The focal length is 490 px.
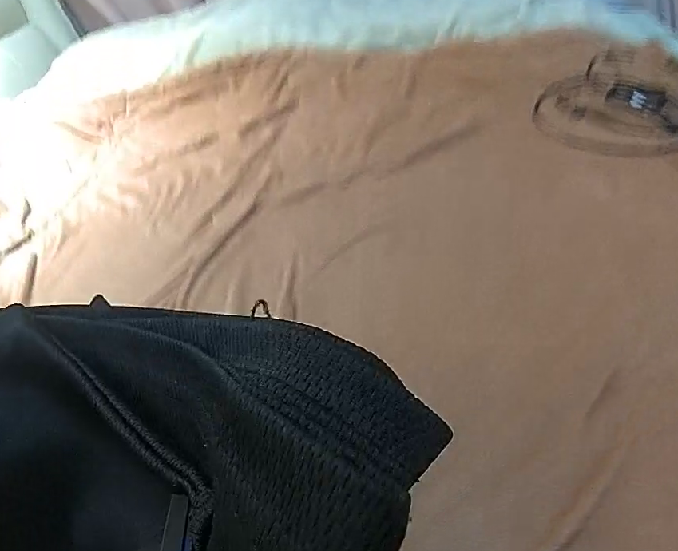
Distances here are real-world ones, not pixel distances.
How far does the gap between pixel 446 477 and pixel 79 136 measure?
956 millimetres

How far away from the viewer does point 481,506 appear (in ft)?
0.886

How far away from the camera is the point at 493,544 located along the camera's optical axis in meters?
0.249

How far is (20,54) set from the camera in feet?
4.673

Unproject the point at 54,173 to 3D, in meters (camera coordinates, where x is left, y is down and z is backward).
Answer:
(0.554, -0.233, -0.888)

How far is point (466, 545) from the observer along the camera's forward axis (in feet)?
0.824

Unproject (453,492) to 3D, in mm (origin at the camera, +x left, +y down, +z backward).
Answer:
(-75, 126, -281)

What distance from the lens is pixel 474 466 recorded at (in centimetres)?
29.4

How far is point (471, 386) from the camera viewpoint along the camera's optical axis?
34.7cm

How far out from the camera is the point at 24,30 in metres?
1.451

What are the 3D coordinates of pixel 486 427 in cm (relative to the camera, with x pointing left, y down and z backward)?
(-10.2, 9.5, -31.6)

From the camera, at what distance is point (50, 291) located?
584mm

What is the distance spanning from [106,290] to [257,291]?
20.3 centimetres

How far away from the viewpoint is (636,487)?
257mm

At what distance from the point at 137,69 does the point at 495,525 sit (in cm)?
111.2
